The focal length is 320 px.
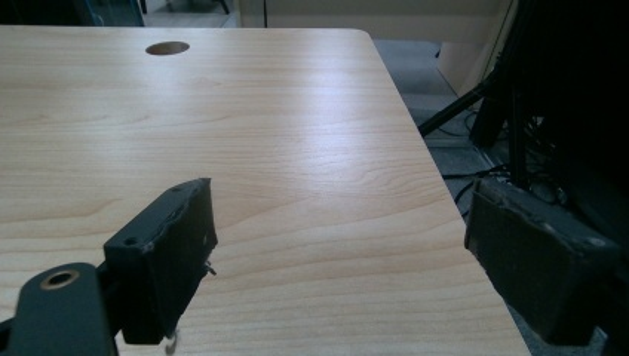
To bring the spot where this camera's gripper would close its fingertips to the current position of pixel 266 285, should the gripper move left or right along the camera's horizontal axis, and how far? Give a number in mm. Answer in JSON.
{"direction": "left", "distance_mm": 30}

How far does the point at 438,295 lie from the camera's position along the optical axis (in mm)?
144

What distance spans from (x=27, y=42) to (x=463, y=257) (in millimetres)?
520

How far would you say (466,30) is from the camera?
57.46 inches

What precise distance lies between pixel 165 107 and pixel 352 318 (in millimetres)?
228

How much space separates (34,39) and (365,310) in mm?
505

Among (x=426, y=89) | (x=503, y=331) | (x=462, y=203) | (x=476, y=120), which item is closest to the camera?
(x=503, y=331)

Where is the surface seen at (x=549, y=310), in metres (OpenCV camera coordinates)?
(0.048, 0.027, 0.065)

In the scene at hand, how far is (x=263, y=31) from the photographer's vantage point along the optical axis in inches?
17.20

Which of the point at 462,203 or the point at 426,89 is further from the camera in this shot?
the point at 426,89

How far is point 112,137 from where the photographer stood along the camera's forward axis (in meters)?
0.235

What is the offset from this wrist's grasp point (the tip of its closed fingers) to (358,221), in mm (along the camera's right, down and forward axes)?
(16, 18, 64)

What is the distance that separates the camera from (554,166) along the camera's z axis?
3.700ft

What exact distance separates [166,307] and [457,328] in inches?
4.60

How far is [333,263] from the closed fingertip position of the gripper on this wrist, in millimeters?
56

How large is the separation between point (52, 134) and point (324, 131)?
0.658 ft

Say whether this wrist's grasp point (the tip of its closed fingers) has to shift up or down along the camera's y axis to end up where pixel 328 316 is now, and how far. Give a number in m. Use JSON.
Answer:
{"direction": "down", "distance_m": 0.052}

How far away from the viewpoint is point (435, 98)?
1757mm

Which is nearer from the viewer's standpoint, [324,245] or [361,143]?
[324,245]

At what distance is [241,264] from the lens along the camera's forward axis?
15.4 centimetres

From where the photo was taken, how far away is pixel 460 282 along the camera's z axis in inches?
5.88

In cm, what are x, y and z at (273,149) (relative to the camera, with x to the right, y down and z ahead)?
(-2.8, -2.0, 22.8)

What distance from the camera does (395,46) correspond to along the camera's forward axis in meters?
2.394

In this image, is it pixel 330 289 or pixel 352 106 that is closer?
pixel 330 289

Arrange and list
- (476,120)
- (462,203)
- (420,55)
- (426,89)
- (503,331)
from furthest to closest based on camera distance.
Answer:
(420,55), (426,89), (476,120), (462,203), (503,331)

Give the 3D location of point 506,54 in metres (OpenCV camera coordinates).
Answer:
(0.680, -0.436, 1.129)

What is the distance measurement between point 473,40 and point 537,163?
66.7cm
